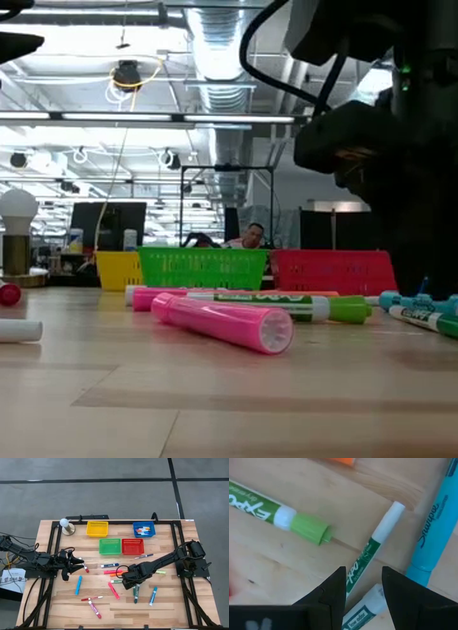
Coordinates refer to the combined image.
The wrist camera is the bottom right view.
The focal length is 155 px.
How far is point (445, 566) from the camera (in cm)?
11.8
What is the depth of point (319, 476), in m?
0.111
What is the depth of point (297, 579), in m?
0.141
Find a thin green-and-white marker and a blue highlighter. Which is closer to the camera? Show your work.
Thin green-and-white marker: at (369, 555), depth ≈ 11.5 cm
Blue highlighter: at (444, 520), depth ≈ 9.4 cm
Depths: 9.4 < 11.5
Closer to the camera: blue highlighter
